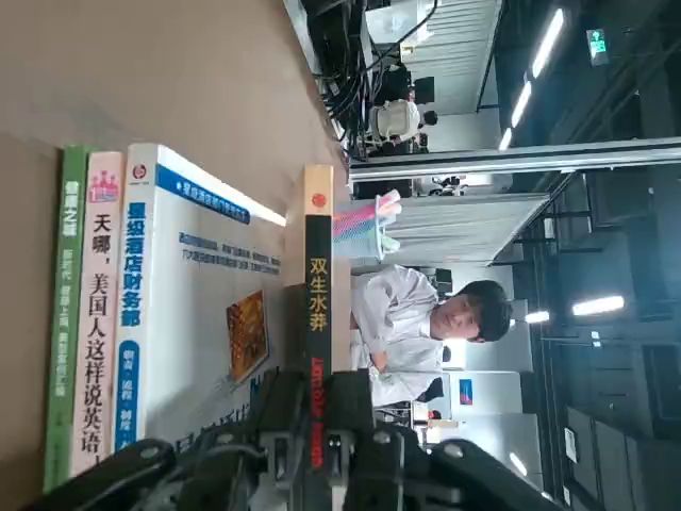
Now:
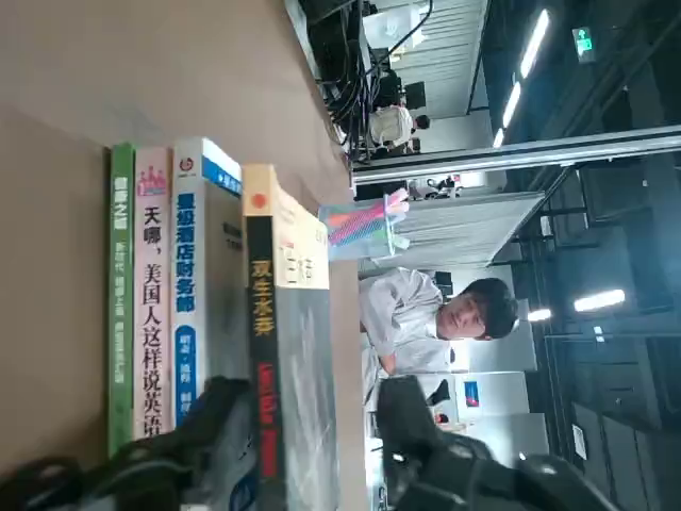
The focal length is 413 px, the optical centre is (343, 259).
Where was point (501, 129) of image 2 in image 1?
[510, 129]
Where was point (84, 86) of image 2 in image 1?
[35, 84]
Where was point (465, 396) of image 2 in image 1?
[459, 394]
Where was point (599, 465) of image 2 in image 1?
[588, 468]
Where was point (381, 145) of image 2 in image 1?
[387, 139]
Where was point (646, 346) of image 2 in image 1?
[642, 353]
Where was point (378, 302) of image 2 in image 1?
[372, 300]
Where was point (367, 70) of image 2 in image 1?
[368, 66]
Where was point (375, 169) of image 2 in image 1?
[374, 167]
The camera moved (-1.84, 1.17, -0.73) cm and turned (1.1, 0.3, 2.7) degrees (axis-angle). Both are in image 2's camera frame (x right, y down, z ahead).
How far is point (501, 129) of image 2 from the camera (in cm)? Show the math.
Same point in image 1: (510, 129)
Lens distortion: small
With the camera's turn undone = (510, 129) rotated by (-1.1, -0.3, -2.7) degrees = (500, 130)
Disparity in x = 500 − 501 = -1 px, too small to triangulate
Depth ≈ 556.8 cm
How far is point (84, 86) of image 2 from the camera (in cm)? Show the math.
Same point in image 1: (35, 84)
Lens distortion: small
With the camera's turn undone = (35, 84) rotated by (-1.1, -0.3, -2.7) degrees = (26, 107)
Disparity in x = 26 − 84 = -58 px
Pixels from centre = 26 − 343 = -317 px
Depth = (focal length × move right − pixels from centre × move ahead) / disparity = (413 × (-1.84) − (-317) × (-0.73)) / (-58) = (-759.92 − 231.41) / (-58) = -991.33 / (-58) = 17.1 cm
